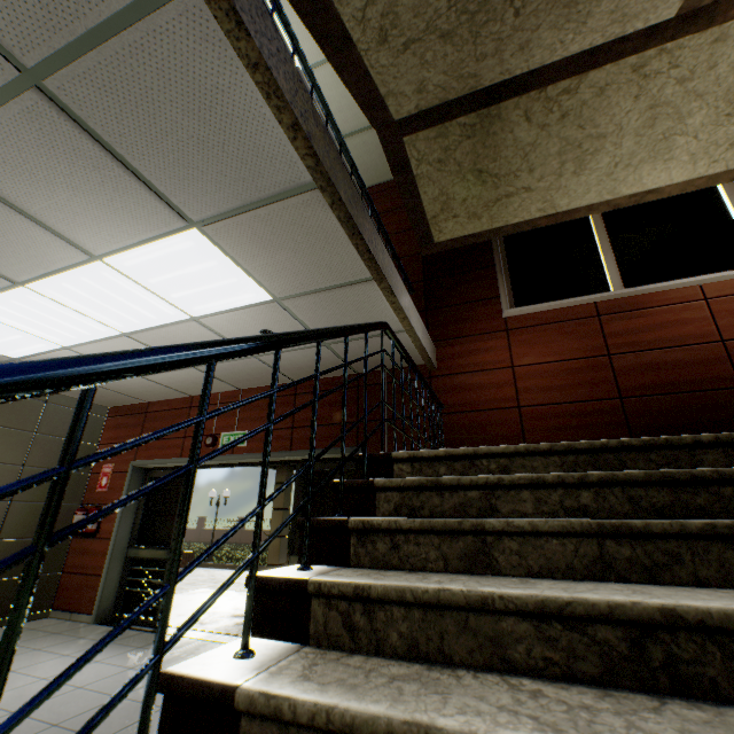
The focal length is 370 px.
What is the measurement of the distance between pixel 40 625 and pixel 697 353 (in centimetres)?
890

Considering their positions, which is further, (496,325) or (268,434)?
(496,325)

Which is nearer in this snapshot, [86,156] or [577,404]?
[86,156]

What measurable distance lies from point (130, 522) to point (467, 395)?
565cm

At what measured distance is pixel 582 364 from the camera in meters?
4.14

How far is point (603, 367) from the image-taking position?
4047 mm

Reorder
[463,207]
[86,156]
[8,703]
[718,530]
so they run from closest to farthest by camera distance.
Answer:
[718,530]
[86,156]
[8,703]
[463,207]

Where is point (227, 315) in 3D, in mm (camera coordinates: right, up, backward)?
(-1410, 517, -3715)

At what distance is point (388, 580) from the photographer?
1.09 meters

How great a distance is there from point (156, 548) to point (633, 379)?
6.70 metres

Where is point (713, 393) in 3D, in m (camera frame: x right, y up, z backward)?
(3.41, -0.26, -3.60)

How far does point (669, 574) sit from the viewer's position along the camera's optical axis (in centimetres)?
107

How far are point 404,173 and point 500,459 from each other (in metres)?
3.56

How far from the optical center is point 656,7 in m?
2.70

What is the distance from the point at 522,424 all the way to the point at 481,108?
3264mm

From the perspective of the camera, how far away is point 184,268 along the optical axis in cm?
302

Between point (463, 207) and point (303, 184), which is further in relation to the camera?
point (463, 207)

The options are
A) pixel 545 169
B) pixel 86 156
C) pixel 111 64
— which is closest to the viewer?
pixel 111 64

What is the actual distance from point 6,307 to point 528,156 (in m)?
5.58

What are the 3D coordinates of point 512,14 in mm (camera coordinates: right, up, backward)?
(995, 2419, -2518)

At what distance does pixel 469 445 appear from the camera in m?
4.26

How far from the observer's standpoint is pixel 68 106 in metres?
1.85

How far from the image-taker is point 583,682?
840 millimetres
